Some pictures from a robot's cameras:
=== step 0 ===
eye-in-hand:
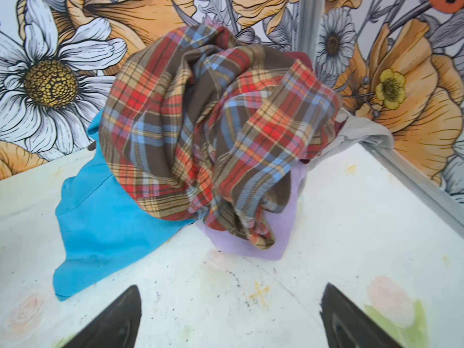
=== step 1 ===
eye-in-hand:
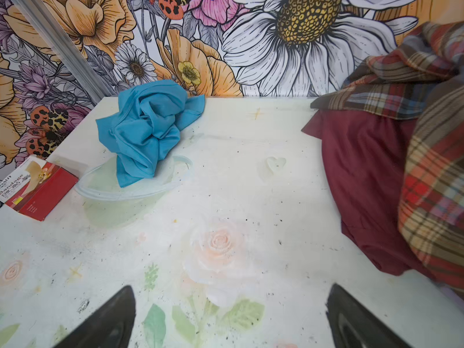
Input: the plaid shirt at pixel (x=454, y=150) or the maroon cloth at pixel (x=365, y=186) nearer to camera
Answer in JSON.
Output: {"estimate": "plaid shirt"}
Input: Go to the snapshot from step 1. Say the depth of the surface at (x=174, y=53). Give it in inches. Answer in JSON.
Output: {"estimate_in": 19.1}
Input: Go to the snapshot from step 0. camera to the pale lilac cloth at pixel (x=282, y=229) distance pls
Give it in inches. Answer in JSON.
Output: {"estimate_in": 9.4}
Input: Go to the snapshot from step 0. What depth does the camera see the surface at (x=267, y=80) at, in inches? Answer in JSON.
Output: {"estimate_in": 9.1}
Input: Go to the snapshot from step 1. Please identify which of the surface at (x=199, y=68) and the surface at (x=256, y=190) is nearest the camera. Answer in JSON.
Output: {"estimate": "surface at (x=256, y=190)"}
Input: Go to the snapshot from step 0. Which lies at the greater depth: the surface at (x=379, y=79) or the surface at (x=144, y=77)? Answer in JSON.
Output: {"estimate": "surface at (x=379, y=79)"}
